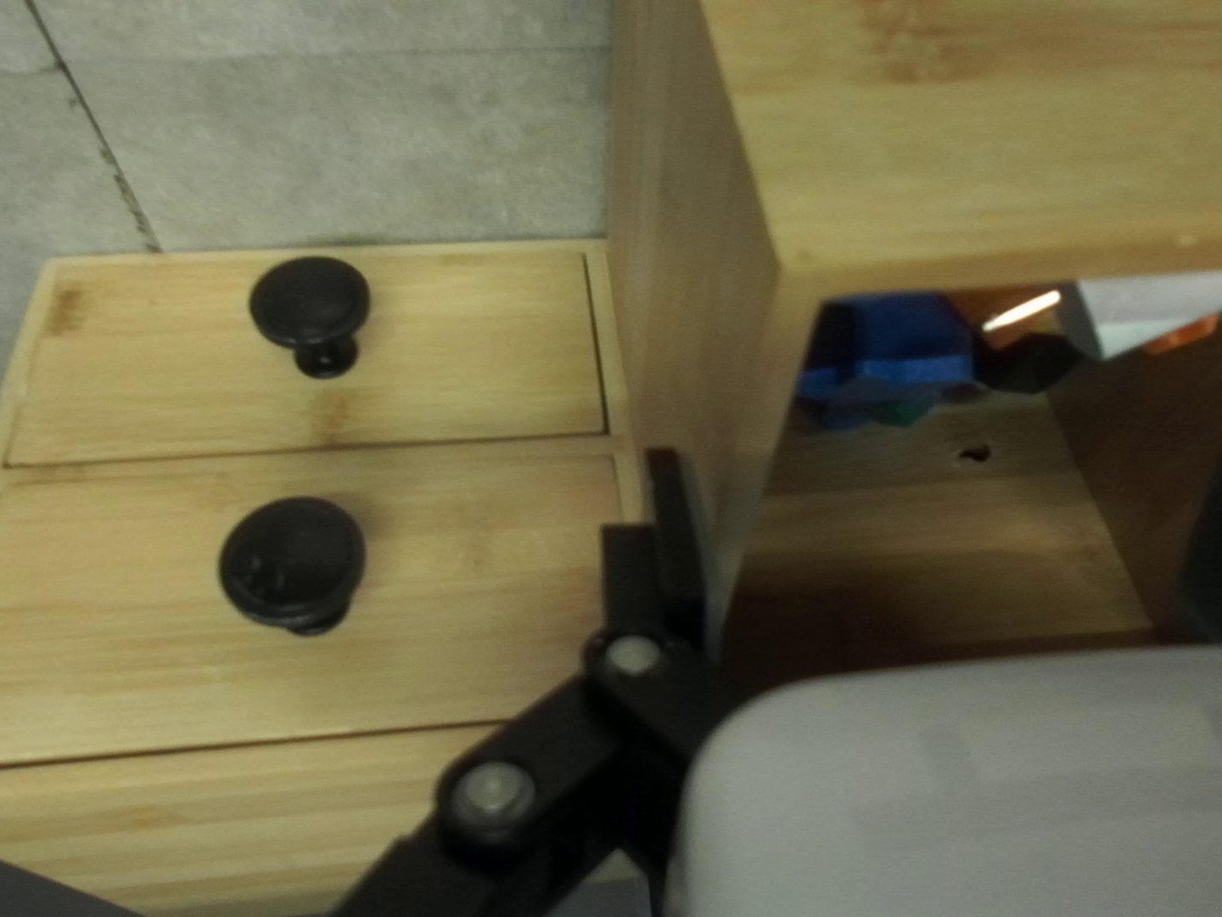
**Who's closer to the camera, the drawer at (158, 380) or the round black knob at (294, 548)?**
round black knob

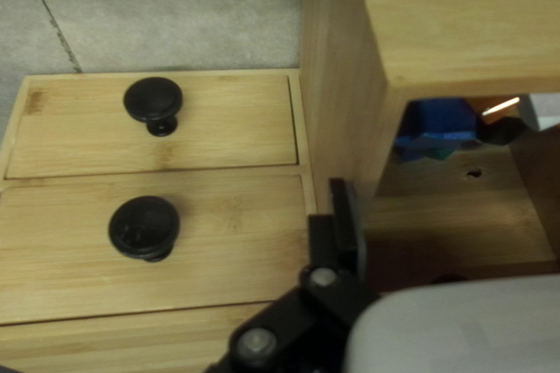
**Who's closer to the camera, the drawer at (80, 138) or the round black knob at (145, 219)?**
round black knob

